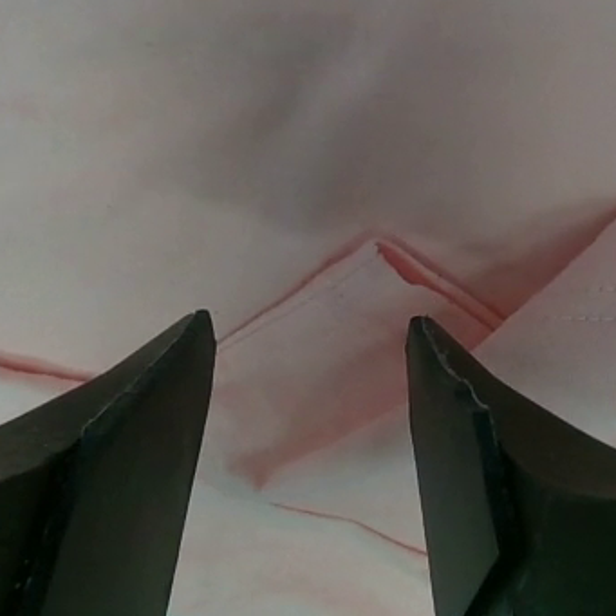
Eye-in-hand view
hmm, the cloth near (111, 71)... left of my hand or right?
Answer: left
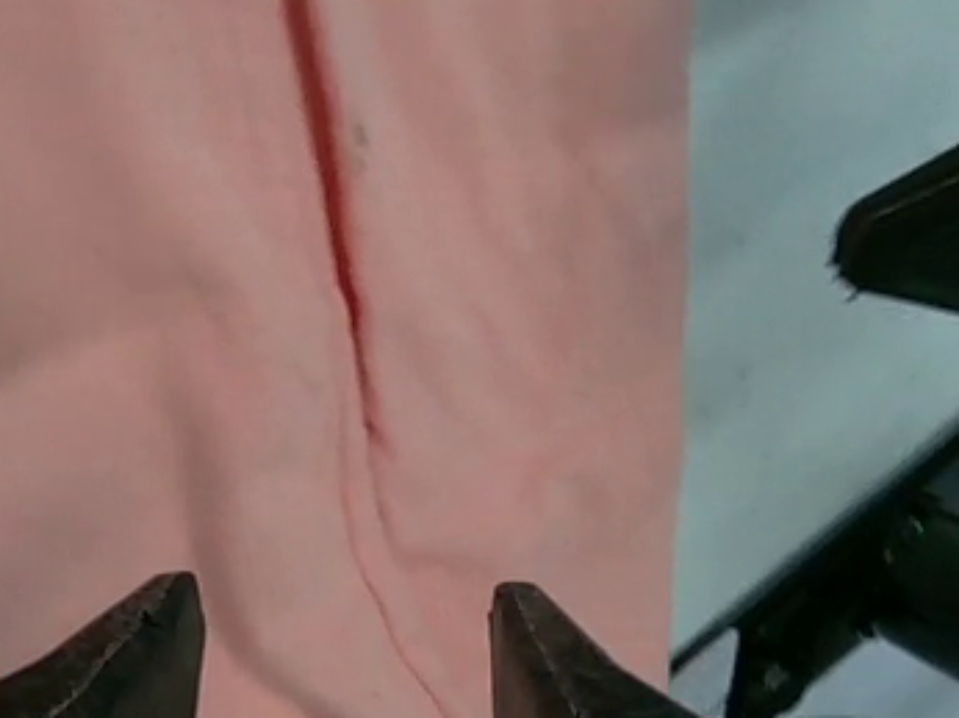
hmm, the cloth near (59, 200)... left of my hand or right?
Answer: left
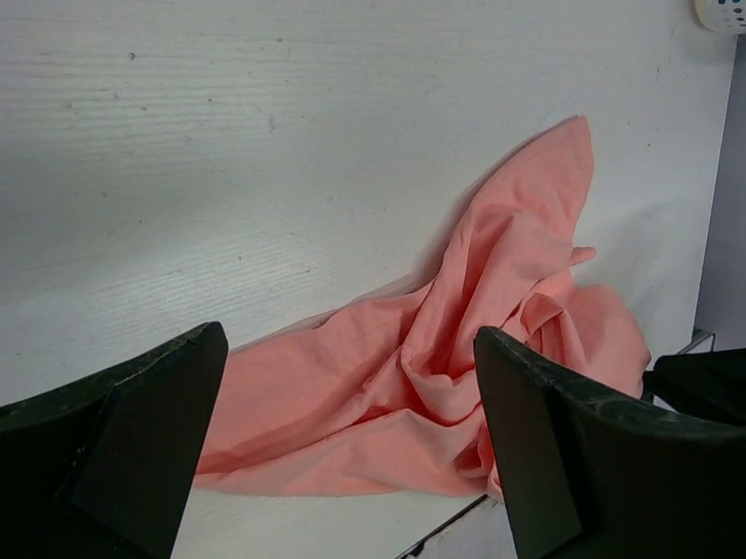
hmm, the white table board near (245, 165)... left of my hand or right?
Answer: left
